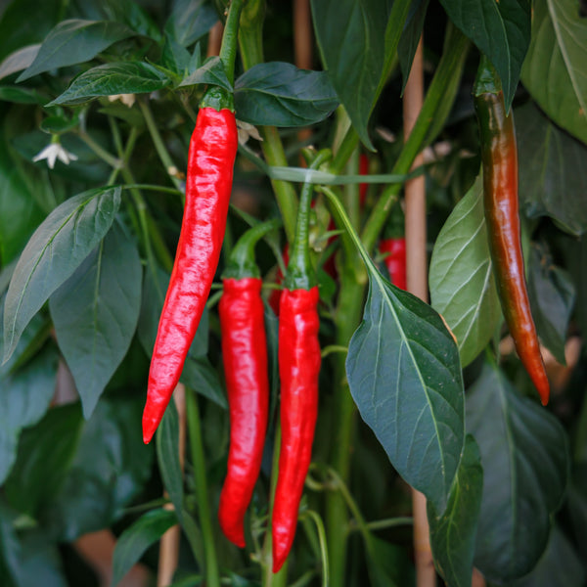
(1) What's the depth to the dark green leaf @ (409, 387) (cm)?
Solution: Around 30.1cm
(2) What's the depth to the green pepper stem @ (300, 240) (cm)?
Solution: Around 32.9cm
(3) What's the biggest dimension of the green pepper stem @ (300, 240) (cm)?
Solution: Around 5.3cm
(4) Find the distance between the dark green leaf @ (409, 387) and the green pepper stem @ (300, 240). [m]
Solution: Around 0.070m
